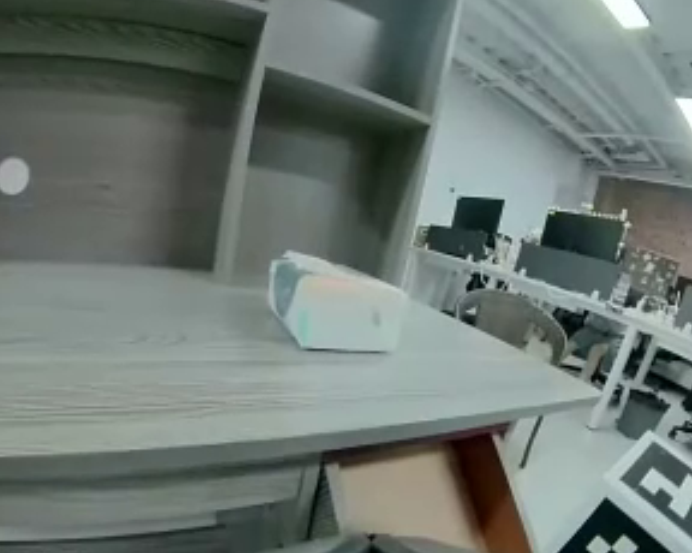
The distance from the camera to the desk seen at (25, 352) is 0.171 meters.
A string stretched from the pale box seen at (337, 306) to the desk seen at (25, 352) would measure 0.205 meters.
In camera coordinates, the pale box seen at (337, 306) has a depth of 0.263 meters.
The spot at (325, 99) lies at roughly 0.486 meters from the camera.
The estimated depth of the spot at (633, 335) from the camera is 1.725 meters.
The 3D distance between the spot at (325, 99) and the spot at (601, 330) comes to 2.886 meters.
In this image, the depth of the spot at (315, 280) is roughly 0.261 meters.
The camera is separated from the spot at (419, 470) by 0.302 meters.
